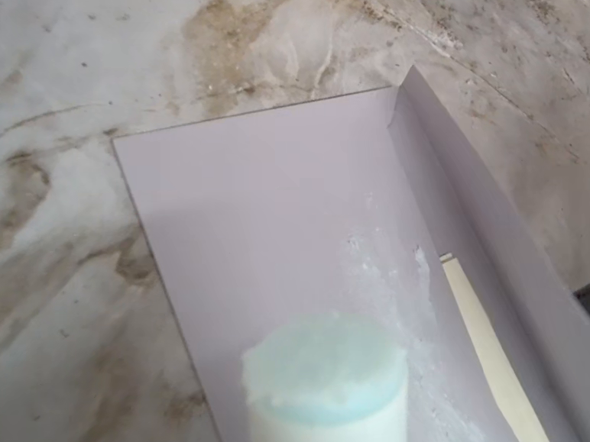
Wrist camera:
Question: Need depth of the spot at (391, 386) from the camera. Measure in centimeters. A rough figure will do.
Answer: 7 centimeters.

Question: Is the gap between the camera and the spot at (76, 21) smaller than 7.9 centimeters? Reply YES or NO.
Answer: NO.

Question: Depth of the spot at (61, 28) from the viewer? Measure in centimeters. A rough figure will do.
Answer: 15 centimeters.

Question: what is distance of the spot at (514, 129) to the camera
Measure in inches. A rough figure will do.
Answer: 9 inches.

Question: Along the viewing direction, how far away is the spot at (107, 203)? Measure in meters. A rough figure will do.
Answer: 0.14 meters.

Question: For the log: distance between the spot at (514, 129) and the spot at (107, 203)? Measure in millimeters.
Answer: 175 millimeters.

